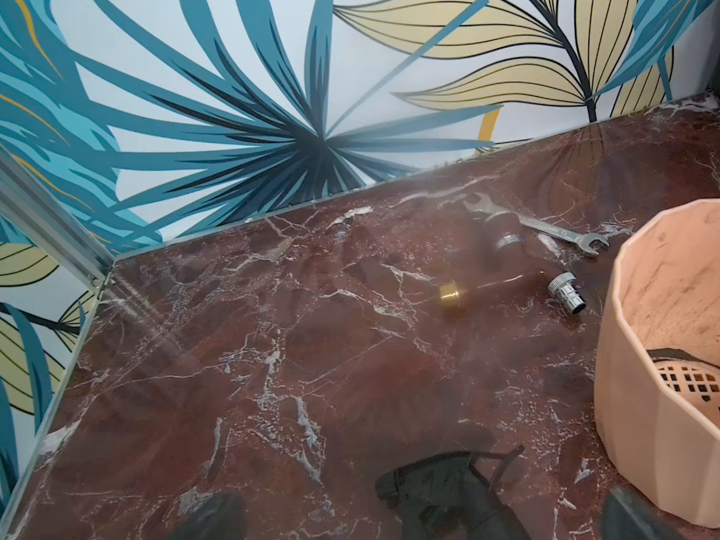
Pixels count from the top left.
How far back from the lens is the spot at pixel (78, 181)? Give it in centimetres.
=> approx. 47.6 centimetres
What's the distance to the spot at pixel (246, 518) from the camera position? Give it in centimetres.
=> approx. 25.9 centimetres
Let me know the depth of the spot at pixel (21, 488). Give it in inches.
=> approx. 13.0 inches
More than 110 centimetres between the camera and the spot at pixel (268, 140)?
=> no
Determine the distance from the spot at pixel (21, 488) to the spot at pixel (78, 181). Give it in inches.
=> approx. 11.5 inches
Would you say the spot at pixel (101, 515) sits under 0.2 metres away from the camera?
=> no
